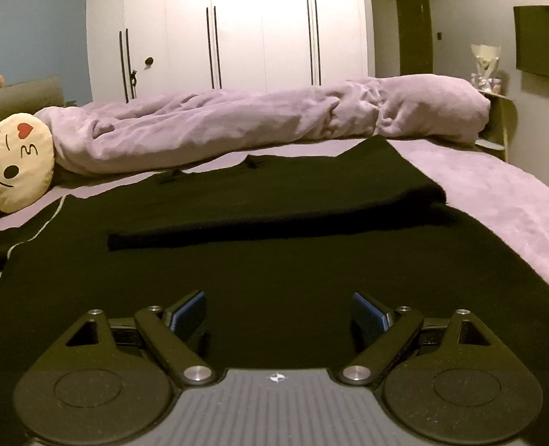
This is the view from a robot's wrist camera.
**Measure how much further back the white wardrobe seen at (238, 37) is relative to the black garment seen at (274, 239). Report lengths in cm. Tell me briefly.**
146.8cm more distance.

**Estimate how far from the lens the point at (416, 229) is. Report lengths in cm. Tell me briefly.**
Roughly 22.7cm from the viewpoint.

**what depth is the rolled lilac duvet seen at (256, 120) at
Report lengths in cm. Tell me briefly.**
Estimated at 57.7cm.

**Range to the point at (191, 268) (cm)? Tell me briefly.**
Roughly 20.9cm from the viewpoint.

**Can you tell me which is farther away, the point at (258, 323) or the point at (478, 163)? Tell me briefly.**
Probably the point at (478, 163).

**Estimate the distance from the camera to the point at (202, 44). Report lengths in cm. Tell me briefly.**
Maybe 172.0cm.

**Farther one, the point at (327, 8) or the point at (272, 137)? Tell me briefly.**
That's the point at (327, 8).

